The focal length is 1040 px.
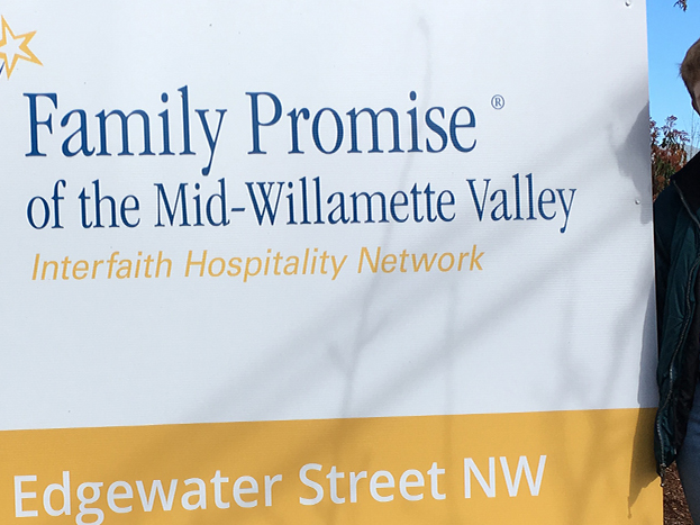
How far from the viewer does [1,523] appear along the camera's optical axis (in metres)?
2.28

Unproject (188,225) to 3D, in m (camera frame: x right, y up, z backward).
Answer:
(-0.37, 0.08, -2.34)

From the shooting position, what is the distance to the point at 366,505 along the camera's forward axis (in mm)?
2491

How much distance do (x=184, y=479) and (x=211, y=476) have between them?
6 centimetres

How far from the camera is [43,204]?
2.26 meters

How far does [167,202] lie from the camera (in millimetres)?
2326

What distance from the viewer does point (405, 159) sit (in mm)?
2471

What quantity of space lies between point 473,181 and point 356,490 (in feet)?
2.53

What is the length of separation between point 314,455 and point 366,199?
23.8 inches

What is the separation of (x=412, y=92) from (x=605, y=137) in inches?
19.0

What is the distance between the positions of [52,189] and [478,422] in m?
1.13

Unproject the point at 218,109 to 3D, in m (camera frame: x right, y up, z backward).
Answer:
(-0.30, 0.35, -2.35)

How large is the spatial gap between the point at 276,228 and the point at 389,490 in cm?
67

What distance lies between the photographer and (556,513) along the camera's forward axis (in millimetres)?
2608

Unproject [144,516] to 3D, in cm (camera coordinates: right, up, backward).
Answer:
(-47, -58, -236)

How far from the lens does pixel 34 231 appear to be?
226 centimetres

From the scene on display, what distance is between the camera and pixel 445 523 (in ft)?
8.32

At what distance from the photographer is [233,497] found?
2.40 m
